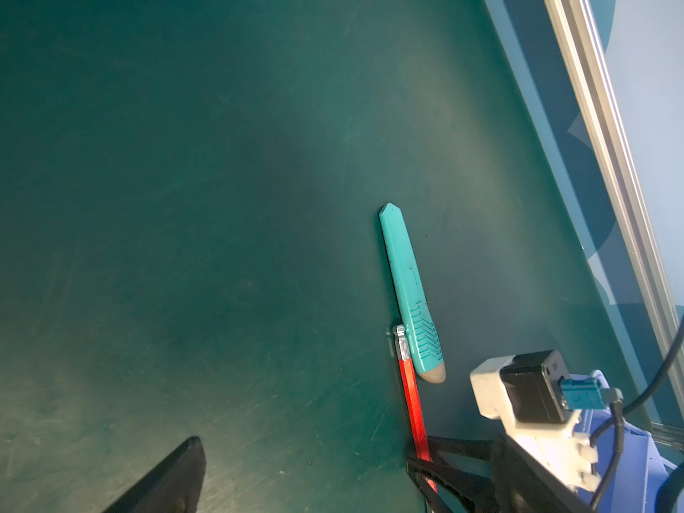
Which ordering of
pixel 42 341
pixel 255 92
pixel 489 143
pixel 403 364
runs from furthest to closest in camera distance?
1. pixel 489 143
2. pixel 403 364
3. pixel 255 92
4. pixel 42 341

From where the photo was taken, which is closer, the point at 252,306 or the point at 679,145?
the point at 252,306

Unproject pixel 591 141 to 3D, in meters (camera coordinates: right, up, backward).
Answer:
(0.335, 0.143, -0.387)

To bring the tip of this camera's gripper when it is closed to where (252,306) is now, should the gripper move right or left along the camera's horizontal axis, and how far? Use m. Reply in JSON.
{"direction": "left", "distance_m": 0.058}

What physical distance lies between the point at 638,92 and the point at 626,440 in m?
0.404

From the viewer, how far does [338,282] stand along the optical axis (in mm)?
220

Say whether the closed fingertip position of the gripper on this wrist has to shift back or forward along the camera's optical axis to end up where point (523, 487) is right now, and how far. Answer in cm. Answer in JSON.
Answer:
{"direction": "back", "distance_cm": 2.3}

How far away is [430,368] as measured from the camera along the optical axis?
0.771 feet

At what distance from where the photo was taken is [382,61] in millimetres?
275

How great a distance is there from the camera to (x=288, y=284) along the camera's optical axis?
19.8cm

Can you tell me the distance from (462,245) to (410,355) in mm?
136

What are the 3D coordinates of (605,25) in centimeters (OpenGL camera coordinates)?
(31.9, 26.0, -36.1)

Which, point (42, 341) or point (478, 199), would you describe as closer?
point (42, 341)

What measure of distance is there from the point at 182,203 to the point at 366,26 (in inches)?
8.72

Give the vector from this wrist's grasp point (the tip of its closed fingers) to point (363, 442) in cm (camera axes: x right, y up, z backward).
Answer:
(1.6, -7.8, -12.4)

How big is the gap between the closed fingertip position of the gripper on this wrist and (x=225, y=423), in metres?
0.109

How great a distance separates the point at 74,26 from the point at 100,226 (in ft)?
0.313

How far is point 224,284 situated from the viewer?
176mm

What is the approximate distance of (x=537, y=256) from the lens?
0.402 metres

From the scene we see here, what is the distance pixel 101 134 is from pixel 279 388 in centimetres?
16.5

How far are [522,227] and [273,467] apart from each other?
392 millimetres

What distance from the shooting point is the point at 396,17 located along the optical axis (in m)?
0.293

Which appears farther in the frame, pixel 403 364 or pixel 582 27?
pixel 582 27

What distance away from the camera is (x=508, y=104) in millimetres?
401

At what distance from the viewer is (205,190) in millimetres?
178

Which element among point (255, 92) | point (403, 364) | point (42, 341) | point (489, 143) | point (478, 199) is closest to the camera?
point (42, 341)

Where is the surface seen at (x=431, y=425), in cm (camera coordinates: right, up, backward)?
(8.4, -14.7, -25.5)
